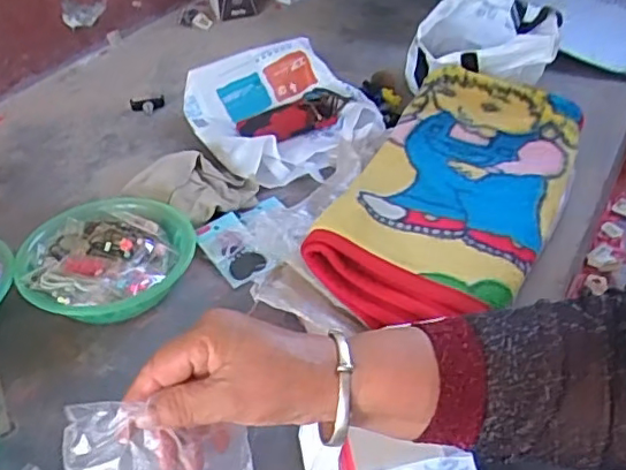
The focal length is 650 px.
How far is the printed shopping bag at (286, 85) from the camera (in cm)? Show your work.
Edges: (220, 59), (322, 180)
Physical span ≈ 29.5 cm
Span in the image = sqrt((322 - 220)^2 + (180 - 59)^2) = 158 px
Distance = focal length * physical span / span in the image = 650 * 29.5 / 158 = 121.4 cm
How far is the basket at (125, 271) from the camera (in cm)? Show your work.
Edges: (15, 258), (193, 257)
Physical span ≈ 25.2 cm
Span in the image = sqrt((193 - 15)^2 + (258 - 257)^2) = 178 px
Distance = focal length * physical span / span in the image = 650 * 25.2 / 178 = 92.0 cm
